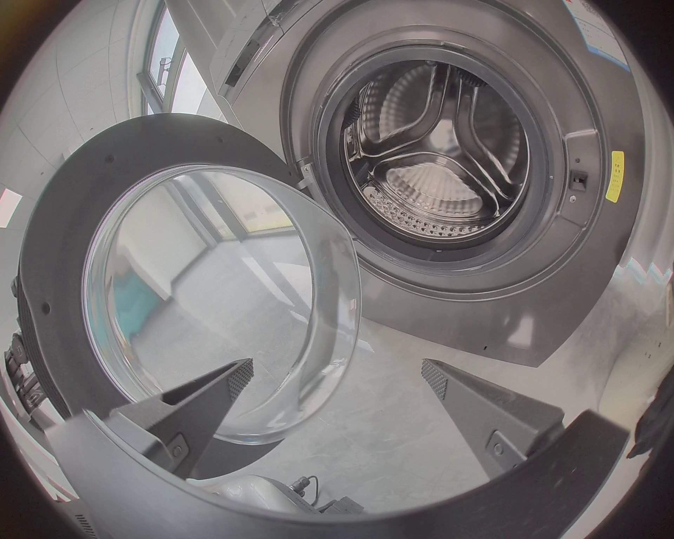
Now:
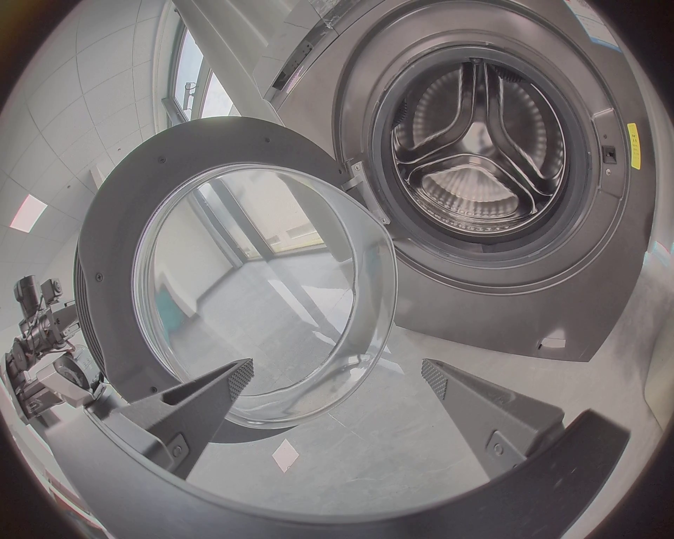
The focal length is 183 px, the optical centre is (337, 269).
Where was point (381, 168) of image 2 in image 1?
[327, 173]
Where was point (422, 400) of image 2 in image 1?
[377, 387]
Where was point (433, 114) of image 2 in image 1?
[405, 107]
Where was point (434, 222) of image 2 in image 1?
[385, 224]
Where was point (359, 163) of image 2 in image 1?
[308, 165]
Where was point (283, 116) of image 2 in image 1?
[236, 112]
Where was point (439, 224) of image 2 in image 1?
[390, 227]
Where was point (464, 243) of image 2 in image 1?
[416, 247]
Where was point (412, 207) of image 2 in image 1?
[363, 209]
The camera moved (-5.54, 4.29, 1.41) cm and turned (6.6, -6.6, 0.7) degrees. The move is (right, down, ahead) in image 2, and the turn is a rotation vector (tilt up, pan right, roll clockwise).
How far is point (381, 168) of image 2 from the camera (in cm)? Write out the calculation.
Match in image 1: (327, 173)
Lens distortion: too large to triangulate
Estimated depth ~ 27.4 cm
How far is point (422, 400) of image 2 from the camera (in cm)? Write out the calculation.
Match in image 1: (377, 387)
Lens distortion: too large to triangulate
Estimated depth ~ 38.6 cm
